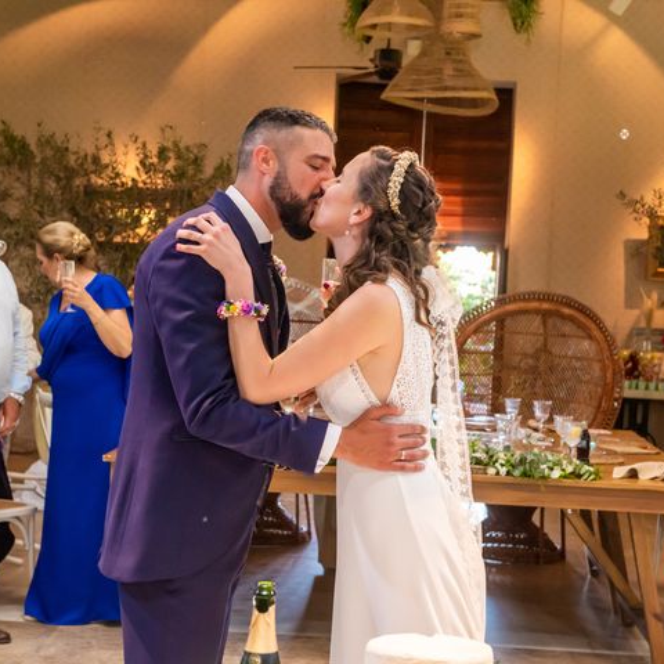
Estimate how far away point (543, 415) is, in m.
4.910
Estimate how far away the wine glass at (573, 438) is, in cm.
479.3
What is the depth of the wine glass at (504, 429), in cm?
492.6
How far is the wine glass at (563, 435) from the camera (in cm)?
482.0
